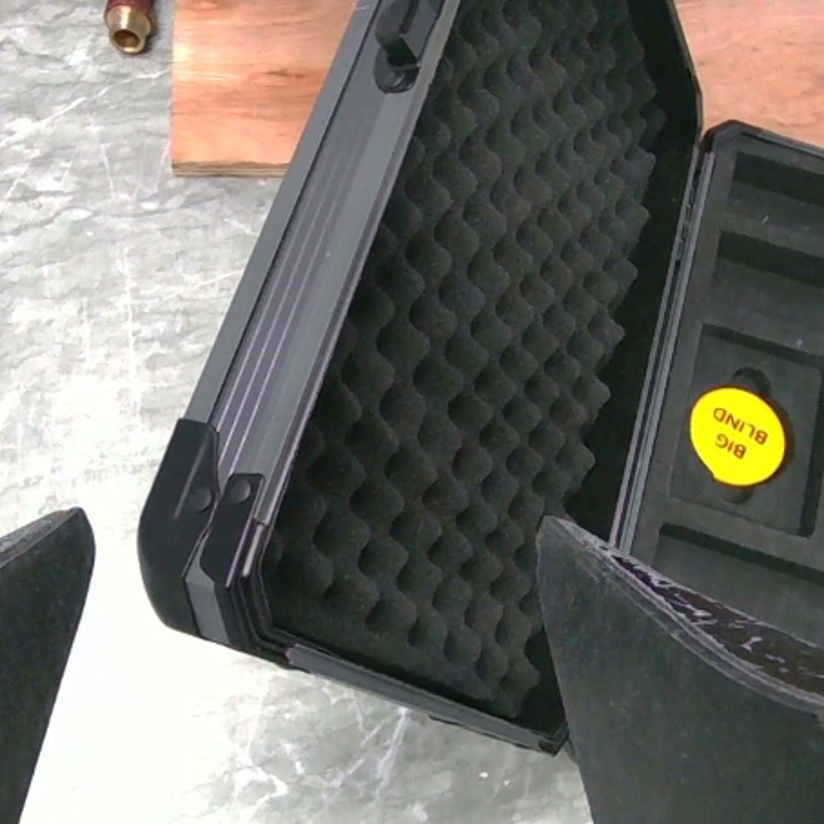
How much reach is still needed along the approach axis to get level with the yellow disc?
The approach depth from the fingertips to the yellow disc is about 16.1 centimetres.
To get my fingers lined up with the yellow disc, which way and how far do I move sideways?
Laterally, the yellow disc lies away from the gripper tips by 19.5 centimetres to the right.
